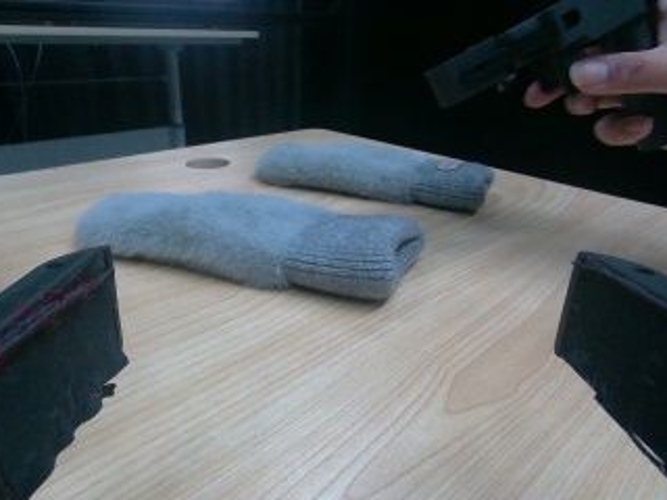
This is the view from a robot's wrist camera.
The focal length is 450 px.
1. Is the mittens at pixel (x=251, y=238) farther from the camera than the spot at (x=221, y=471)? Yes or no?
yes
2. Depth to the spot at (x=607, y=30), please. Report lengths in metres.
0.246 m
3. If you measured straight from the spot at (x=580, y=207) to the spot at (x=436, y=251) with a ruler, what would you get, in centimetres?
18.4 cm
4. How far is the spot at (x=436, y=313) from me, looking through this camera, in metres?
0.251 m
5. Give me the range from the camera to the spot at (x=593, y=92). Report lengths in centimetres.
26.8 cm
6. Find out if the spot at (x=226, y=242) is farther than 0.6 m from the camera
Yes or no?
no
